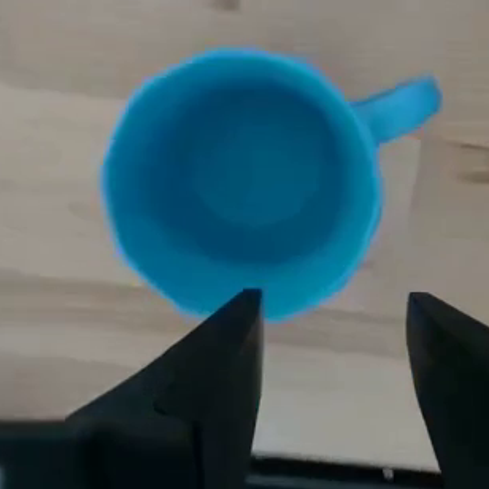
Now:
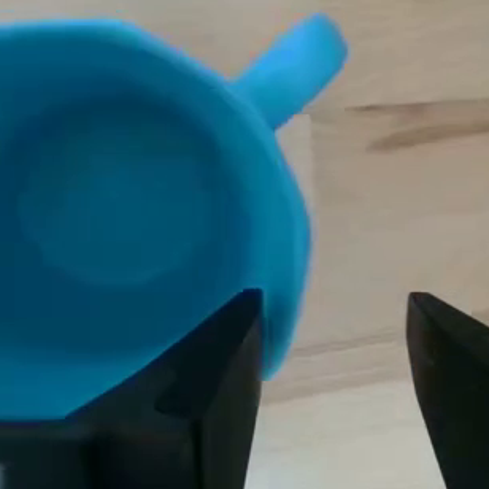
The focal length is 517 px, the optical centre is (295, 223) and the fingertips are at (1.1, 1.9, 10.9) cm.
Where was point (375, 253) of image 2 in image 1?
[441, 260]
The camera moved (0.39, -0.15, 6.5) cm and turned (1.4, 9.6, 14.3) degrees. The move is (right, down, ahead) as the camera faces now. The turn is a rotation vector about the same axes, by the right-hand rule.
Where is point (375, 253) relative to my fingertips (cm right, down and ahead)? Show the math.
Same point in image 1: (441, 260)
Lens distortion: small, but the parallax is too slight for a reliable depth
Depth ≈ 22.4 cm
Right of the camera = (x - centre x) · depth / focal length = (375 - 295) · 22.4 / 517 = 3.5 cm
Down from the camera = (y - centre y) · depth / focal length = (253 - 223) · 22.4 / 517 = 1.3 cm
Offset = (right, down, depth) - fingertips = (3.5, 1.3, 22.4) - (1.1, 1.9, 10.9) = (2.4, -0.6, 11.5) cm
Between the fingers? no
